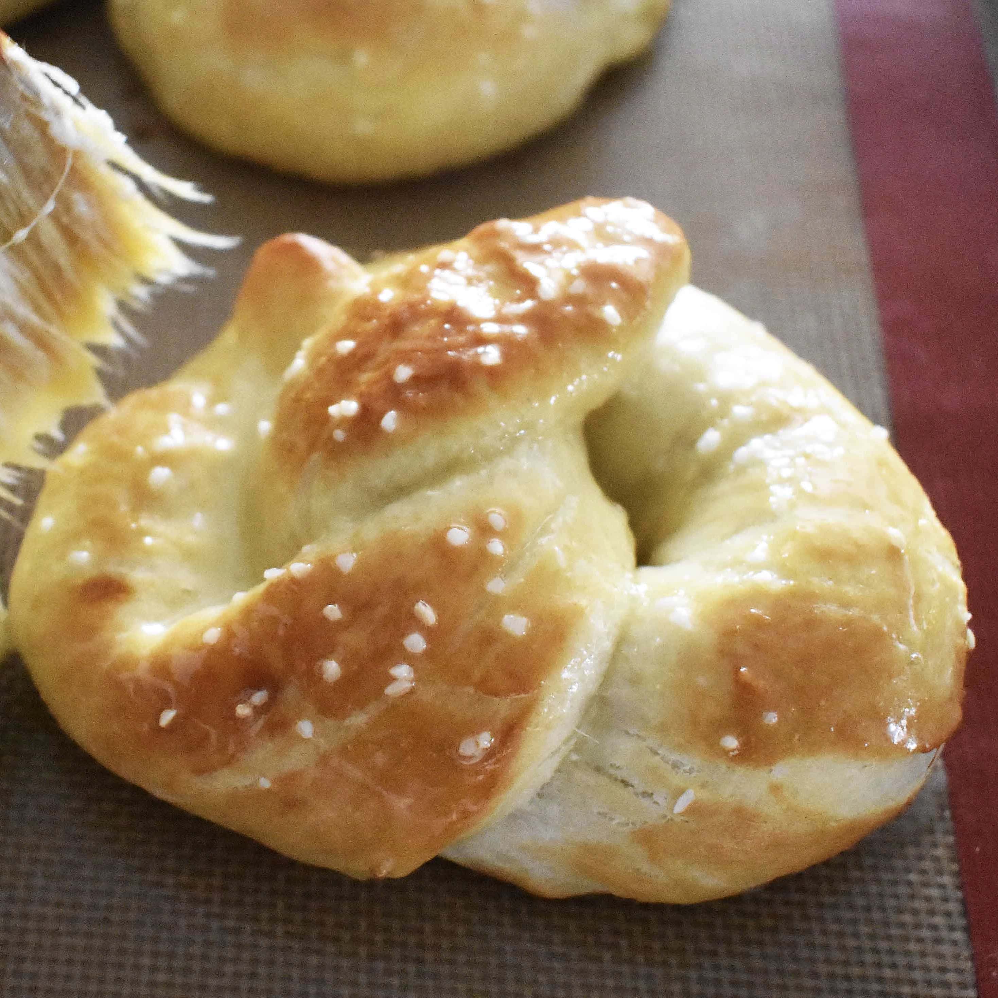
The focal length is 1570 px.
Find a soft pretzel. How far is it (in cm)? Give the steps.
Position in the image: (493, 576)
Edge pixels: (32, 527), (961, 625)
Size in the image = sqrt((961 - 32)**2 + (625 - 527)**2) = 934 px
Physical size ~ 12.0 cm
Distance = focal length * physical size / size in the image = 1570 * 12.0 / 934 = 20.2 cm
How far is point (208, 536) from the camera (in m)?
0.216
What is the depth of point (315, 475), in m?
0.203
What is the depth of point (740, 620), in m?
0.196
